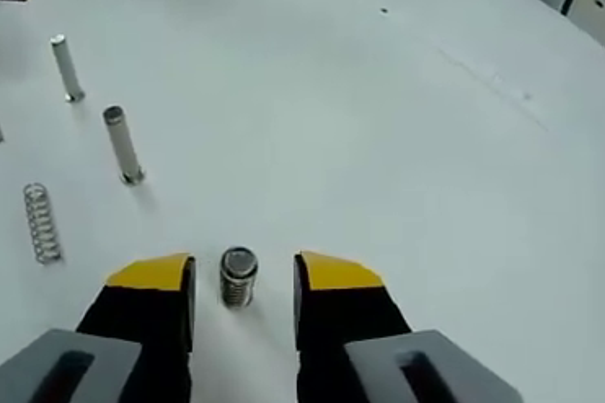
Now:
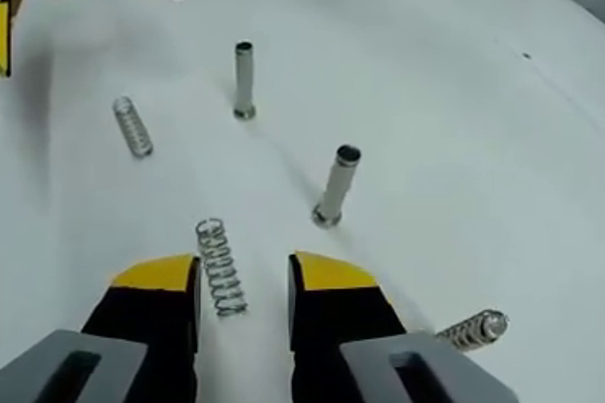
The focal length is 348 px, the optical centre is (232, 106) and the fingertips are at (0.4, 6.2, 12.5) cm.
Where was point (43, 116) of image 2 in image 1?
out of view
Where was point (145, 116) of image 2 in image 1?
out of view
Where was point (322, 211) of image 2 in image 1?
[125, 171]
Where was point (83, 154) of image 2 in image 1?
out of view
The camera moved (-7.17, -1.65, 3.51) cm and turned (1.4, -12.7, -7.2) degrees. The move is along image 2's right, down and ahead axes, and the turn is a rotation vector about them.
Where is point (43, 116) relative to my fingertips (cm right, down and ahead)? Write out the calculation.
In image 1: out of view, so can't triangulate
Depth by eye: about 25.4 cm
Right of the camera: about -15.5 cm
Down from the camera: about 0.8 cm
From the fingertips = (right, down, depth) - fingertips = (-15.5, 0.8, 25.4) - (0.4, 6.2, 12.5) = (-15.9, -5.4, 12.9) cm
Between the fingers? no
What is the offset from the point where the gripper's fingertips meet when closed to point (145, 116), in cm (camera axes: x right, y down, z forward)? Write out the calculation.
In image 1: out of view, so can't triangulate
Depth by eye: about 25.3 cm
Right of the camera: about -6.5 cm
Down from the camera: about 0.7 cm
From the fingertips = (right, down, depth) - fingertips = (-6.5, 0.7, 25.3) - (0.4, 6.2, 12.5) = (-6.9, -5.5, 12.8) cm
Between the fingers? no
